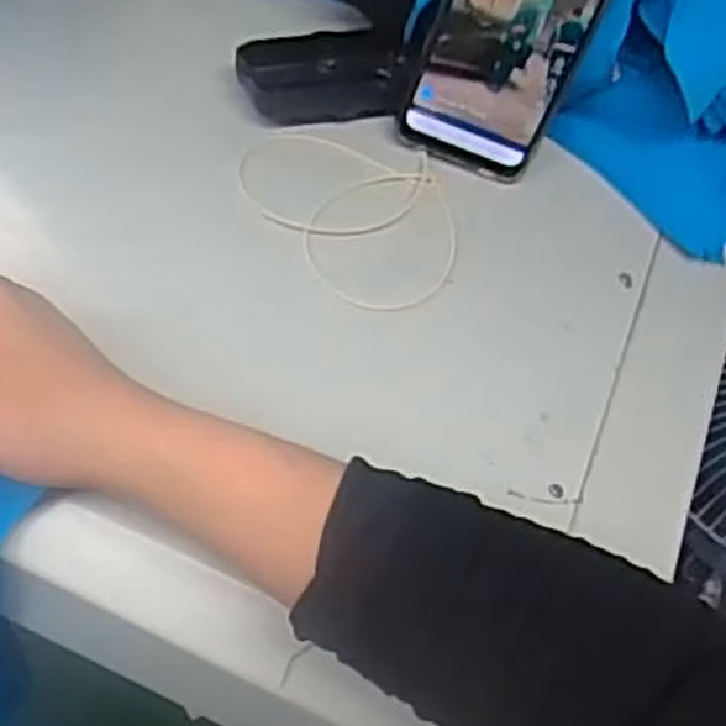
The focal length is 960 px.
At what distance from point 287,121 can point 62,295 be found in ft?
0.584

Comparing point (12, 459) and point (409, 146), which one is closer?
point (12, 459)

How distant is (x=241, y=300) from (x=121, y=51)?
192 mm

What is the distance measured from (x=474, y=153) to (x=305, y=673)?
0.317 metres

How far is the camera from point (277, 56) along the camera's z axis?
1.868 ft

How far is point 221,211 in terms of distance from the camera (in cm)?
51.2

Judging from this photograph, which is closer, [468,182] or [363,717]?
[363,717]

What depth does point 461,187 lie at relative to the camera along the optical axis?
0.564 m

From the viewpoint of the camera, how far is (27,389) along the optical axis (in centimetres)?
33.8

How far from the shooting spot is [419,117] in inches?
22.36

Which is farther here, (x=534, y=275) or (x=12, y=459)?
(x=534, y=275)

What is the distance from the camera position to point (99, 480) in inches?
13.26

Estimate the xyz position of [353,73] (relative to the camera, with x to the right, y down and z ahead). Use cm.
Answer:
(-0.8, -16.8, 59.7)

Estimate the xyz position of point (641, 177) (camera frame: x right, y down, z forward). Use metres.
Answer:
(0.155, -0.103, 0.598)

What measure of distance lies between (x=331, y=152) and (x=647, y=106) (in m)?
0.180

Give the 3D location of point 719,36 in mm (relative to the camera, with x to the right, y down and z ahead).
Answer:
(177, -163, 549)

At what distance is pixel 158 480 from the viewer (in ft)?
1.110

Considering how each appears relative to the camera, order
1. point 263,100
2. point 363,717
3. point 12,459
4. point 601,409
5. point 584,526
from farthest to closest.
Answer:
point 263,100 > point 601,409 > point 584,526 > point 363,717 > point 12,459

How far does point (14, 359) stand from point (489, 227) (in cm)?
29.3

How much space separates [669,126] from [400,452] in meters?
0.273

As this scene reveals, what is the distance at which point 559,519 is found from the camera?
17.55 inches

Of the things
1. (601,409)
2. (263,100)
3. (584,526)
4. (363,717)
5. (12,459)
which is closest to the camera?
(12,459)

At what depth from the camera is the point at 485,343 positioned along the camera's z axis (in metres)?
0.503
